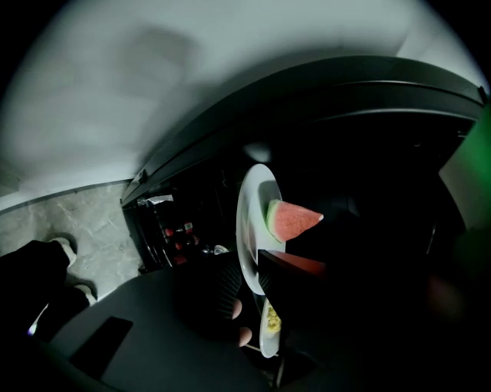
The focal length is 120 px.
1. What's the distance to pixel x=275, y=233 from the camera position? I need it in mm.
Roughly 142 mm.
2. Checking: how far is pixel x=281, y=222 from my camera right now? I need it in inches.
Roughly 5.4 in.
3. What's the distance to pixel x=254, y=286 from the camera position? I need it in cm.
Roughly 9.6 cm.
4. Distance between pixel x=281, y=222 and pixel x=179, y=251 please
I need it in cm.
Roughly 44.9 cm.
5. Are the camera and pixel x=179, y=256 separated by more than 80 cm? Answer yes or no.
No.
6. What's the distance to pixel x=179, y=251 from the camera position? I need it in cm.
Roughly 39.2 cm.
